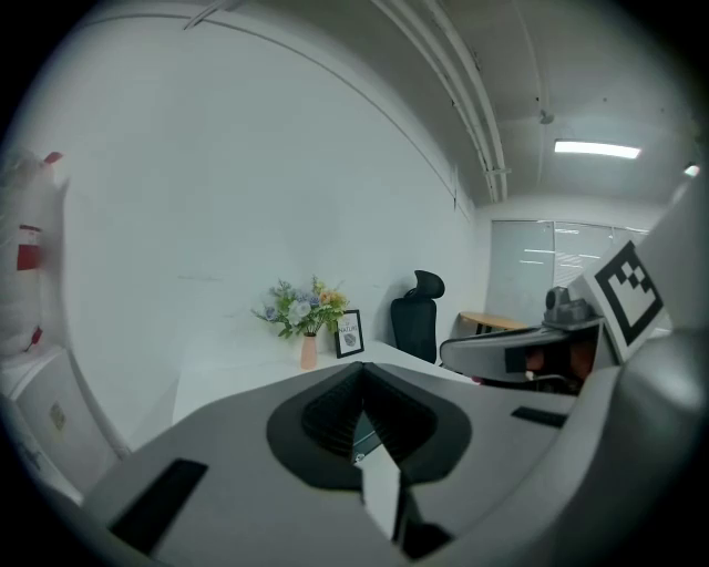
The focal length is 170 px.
I'm trying to figure out if the spot at pixel (397, 323) or the spot at pixel (443, 183) is closer to the camera. Which? Reply in plain English.
Weighing the spot at pixel (397, 323) against the spot at pixel (443, 183) for camera distance, the nearer is the spot at pixel (397, 323).

I need to know if the spot at pixel (423, 186) is closer than 70 cm to the camera.
no

From this vantage point, how far off is the spot at pixel (487, 175)? Reply in plain English.
The camera is separated from the spot at pixel (487, 175) by 168.3 cm.

From the camera's viewpoint, is the spot at pixel (209, 311) closer in than the spot at pixel (378, 317)?
yes

Depth estimate for the spot at pixel (203, 306), please. Reply in plain English.
The camera sees the spot at pixel (203, 306) at a depth of 38.9 cm.

what's the real distance the spot at pixel (443, 183) to the spot at pixel (487, 175)
Reply in plain English.
The estimated distance from the spot at pixel (487, 175) to the spot at pixel (443, 183) is 105.0 cm.

